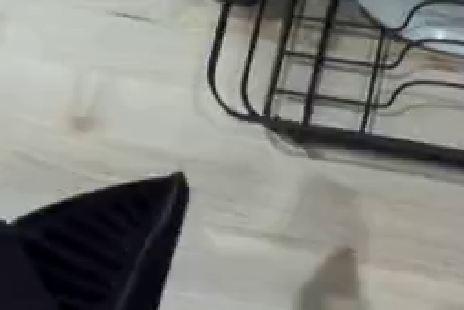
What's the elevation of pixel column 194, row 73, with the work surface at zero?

It's 0 mm up.

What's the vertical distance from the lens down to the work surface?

It's 428 mm up.

